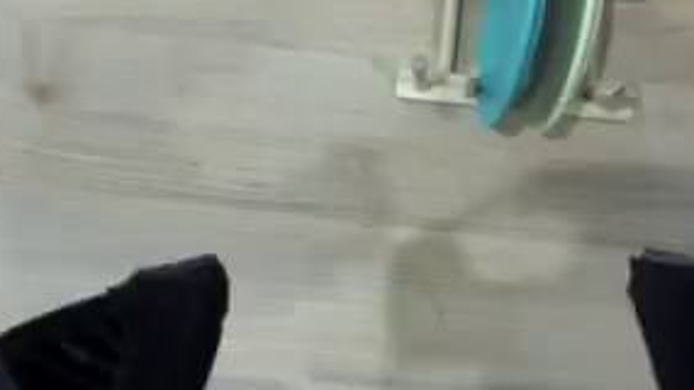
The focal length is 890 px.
- Find the distance between the spot at pixel [529, 344] and the camera.
- About 478 millimeters
- What's the z-distance of the spot at pixel [356, 283] from the camera?
- About 490 millimeters
- What's the z-distance of the spot at pixel [312, 110] from the camera?
- About 496 millimeters
- Estimate the distance from the camera to the spot at pixel [549, 344].
- About 477 millimeters
- Please report the distance between the lens and the spot at pixel [103, 103].
- About 509 millimeters
